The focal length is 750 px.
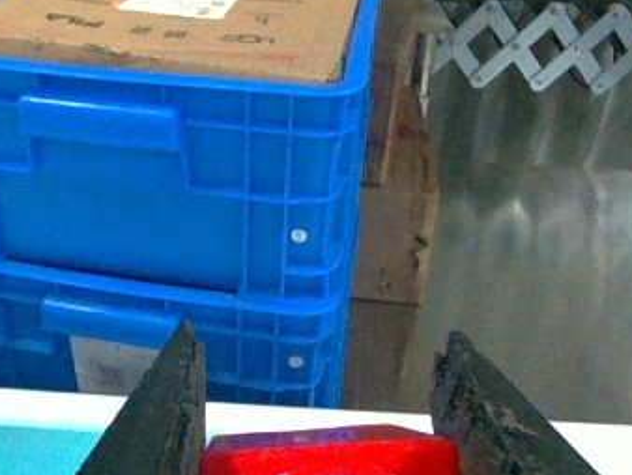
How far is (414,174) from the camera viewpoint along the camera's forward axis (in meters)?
0.982

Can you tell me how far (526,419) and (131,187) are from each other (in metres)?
0.434

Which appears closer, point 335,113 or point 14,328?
point 335,113

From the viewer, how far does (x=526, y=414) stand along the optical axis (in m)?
0.085

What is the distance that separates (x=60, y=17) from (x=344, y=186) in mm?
261

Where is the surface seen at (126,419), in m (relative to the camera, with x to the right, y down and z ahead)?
(-0.020, 0.019, 0.080)

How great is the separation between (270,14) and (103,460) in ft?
1.865

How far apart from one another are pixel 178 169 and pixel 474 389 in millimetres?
408

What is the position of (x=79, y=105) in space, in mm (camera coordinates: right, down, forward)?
(-146, -81, 447)

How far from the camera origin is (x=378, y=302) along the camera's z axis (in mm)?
1030

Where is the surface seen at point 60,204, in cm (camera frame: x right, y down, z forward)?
(-17.6, -2.2, 50.3)

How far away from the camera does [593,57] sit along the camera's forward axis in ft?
4.475

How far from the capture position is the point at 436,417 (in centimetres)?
10.1

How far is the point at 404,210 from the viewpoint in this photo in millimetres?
958

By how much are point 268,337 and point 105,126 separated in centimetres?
18.7

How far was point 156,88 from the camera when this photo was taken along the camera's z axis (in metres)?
0.447

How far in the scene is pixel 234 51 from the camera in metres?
0.517

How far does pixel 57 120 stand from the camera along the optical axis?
452 millimetres

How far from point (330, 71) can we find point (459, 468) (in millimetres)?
428
